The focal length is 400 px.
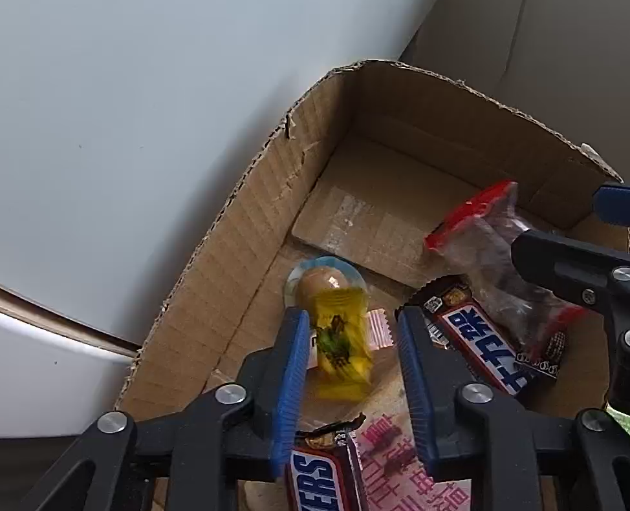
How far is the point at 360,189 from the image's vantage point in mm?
219

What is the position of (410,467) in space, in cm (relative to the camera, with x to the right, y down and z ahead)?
(3.5, 8.4, 13.8)

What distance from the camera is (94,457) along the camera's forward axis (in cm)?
6.3

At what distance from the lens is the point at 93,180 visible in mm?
101

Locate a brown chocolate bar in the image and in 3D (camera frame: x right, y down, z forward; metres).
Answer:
(480, 336), at (0.076, 0.039, 0.172)

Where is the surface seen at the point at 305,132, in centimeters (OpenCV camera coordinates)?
(-0.5, -6.0, 18.7)

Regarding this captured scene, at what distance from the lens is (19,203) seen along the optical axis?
77mm

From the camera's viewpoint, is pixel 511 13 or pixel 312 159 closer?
pixel 312 159

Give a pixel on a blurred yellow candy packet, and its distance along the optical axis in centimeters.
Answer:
[341,342], 16.2 centimeters

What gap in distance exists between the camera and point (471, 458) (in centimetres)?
6.7

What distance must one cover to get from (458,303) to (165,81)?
0.508ft

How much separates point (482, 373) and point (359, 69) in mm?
161

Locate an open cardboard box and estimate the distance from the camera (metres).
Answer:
(244, 200), 0.161 metres

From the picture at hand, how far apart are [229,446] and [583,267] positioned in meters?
0.106

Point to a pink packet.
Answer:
[425, 504]

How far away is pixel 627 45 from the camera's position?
0.389 metres

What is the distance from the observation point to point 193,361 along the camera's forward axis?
0.164 metres

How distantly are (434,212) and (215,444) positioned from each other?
0.181 m

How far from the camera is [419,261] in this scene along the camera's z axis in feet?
0.671

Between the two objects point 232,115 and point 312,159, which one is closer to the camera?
point 232,115

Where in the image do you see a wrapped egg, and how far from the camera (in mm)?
[322,281], 186 mm

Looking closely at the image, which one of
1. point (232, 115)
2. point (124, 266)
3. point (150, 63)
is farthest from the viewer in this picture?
point (232, 115)
